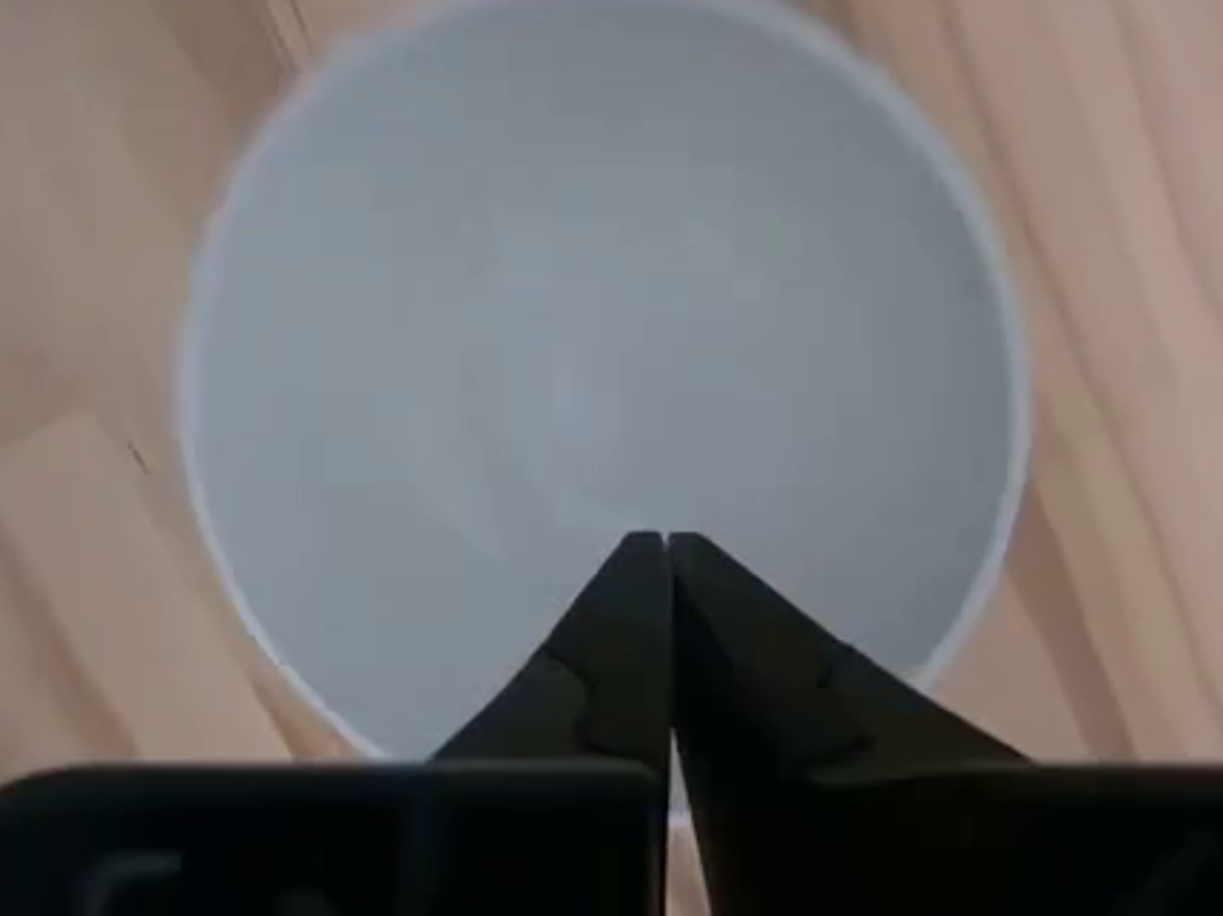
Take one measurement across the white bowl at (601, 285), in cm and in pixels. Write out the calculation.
True size ≈ 14.6 cm
Edge pixels: (180, 410), (1004, 284)
Size in the image = √((1004 - 180)² + (410 - 284)²) = 834 px
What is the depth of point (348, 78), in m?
0.16
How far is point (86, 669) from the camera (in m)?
0.27
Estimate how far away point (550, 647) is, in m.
0.07
